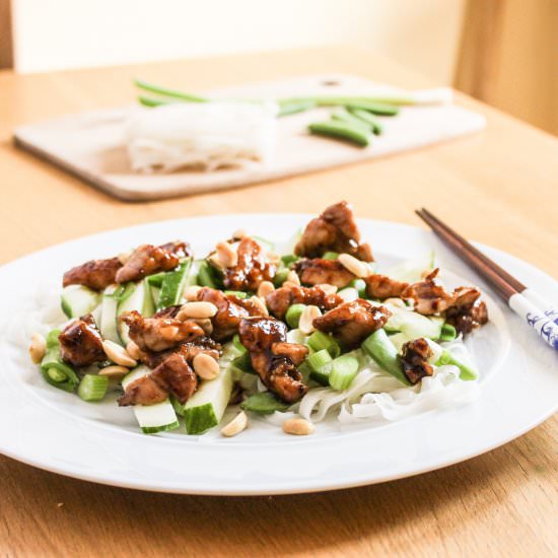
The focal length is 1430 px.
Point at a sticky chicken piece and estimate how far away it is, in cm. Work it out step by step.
Position in the image: (274, 356)
Edge pixels: (252, 318), (298, 399)
Size in the image = √((298 − 252)² + (399 − 318)²) = 93 px
Real size ≈ 4.3 cm
Depth = focal length × real size / size in the image = 1430 × 4.3 / 93 = 66.1 cm
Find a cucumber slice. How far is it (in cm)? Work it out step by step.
Position in the image: (209, 399)
Edge pixels: (188, 432), (237, 352)
Size in the image = √((237 − 188)² + (432 − 352)²) = 94 px
Real size ≈ 4.3 cm
Depth = focal length × real size / size in the image = 1430 × 4.3 / 94 = 65.4 cm
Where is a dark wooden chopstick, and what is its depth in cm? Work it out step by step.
Position in the image: (477, 253)
Edge pixels: (422, 208), (525, 289)
Size in the image = √((525 − 422)² + (289 − 208)²) = 131 px
Real size ≈ 6.9 cm
Depth = focal length × real size / size in the image = 1430 × 6.9 / 131 = 75.3 cm
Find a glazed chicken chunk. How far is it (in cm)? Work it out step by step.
Position in the image: (159, 331)
Edge pixels: (121, 319), (204, 336)
Size in the image = √((204 − 121)² + (336 − 319)²) = 85 px
Real size ≈ 4.0 cm
Depth = focal length × real size / size in the image = 1430 × 4.0 / 85 = 67.3 cm
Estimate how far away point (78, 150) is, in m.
1.060
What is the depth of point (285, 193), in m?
1.006
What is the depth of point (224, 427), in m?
0.641
